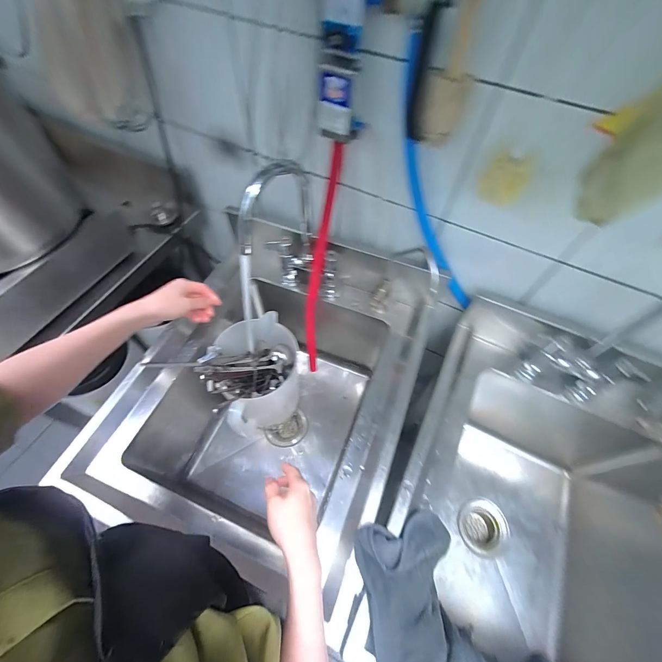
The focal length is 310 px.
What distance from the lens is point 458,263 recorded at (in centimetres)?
61.9

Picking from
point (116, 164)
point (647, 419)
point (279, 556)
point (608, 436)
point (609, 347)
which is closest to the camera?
point (279, 556)

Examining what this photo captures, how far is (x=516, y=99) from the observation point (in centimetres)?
38.1

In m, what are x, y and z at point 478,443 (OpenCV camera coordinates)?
(0.400, 0.305, 0.853)

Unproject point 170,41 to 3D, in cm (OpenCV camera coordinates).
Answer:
(-31.3, -56.7, 61.3)

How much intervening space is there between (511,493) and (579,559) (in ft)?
0.565

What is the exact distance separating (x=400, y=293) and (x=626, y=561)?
0.727 m

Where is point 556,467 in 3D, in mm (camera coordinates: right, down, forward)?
(571, 347, 796)

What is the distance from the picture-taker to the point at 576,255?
488 millimetres

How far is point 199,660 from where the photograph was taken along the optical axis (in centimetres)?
21.7

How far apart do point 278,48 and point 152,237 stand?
48.5 centimetres

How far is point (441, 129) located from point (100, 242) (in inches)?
28.16

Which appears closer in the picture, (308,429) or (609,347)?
(609,347)

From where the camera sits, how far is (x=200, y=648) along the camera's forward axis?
22.4 cm

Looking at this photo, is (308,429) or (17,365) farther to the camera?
(308,429)

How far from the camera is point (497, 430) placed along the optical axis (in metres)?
0.788

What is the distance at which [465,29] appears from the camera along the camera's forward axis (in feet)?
1.102

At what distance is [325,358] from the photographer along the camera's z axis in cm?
92.7

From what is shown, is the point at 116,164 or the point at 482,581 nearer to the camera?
the point at 482,581

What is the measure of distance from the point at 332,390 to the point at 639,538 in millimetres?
747

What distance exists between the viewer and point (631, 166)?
0.294 metres

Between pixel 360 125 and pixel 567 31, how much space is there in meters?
0.250

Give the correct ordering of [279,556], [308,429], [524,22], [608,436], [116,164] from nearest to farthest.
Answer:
[524,22]
[279,556]
[608,436]
[308,429]
[116,164]
